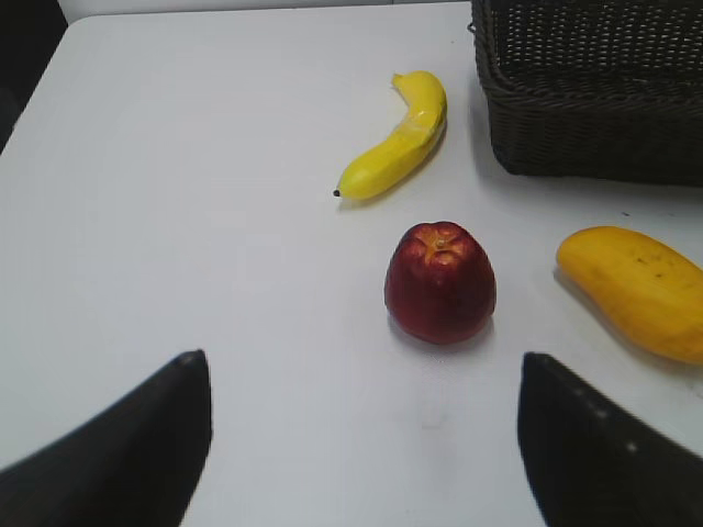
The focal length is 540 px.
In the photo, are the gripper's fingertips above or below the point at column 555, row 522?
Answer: Above.
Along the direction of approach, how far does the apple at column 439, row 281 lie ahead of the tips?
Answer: About 7.1 inches.
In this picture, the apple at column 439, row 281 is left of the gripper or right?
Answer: Right.
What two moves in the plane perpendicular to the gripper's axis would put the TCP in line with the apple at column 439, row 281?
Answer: Right 1.8 inches and down 2.1 inches.
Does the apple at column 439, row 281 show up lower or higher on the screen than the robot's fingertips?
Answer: Higher.
